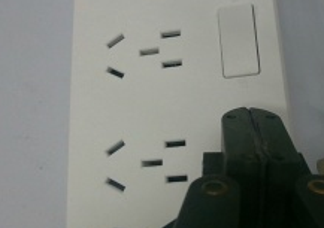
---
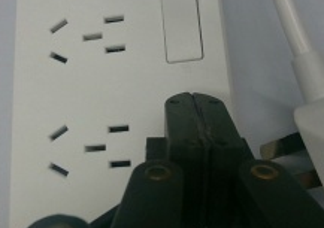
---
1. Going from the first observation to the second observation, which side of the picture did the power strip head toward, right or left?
left
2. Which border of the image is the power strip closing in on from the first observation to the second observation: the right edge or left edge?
left edge
